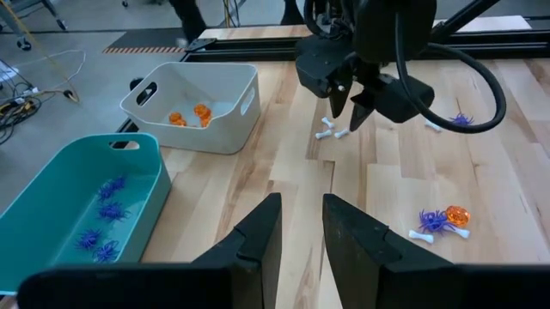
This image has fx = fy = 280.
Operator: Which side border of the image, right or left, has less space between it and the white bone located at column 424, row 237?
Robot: right
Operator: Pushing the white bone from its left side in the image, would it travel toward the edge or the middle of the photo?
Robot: the edge
